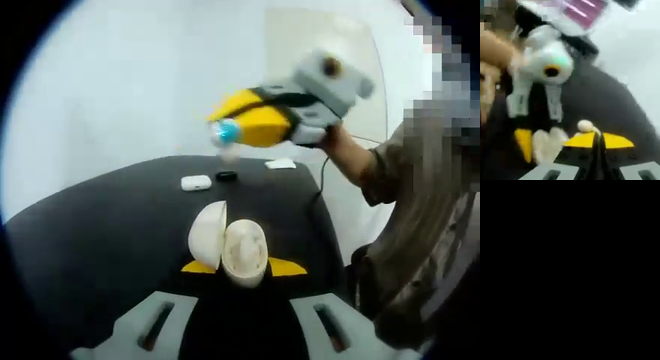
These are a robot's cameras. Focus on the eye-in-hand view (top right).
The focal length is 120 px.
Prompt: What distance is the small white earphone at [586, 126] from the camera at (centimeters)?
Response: 11.8 centimeters

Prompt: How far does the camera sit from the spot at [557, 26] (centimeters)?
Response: 45.4 centimeters

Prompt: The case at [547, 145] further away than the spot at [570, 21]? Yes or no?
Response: no

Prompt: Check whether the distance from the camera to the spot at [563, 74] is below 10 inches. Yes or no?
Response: yes

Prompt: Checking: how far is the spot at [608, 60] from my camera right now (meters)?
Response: 1.135 meters

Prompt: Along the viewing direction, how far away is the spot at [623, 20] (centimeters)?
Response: 109.4 centimeters

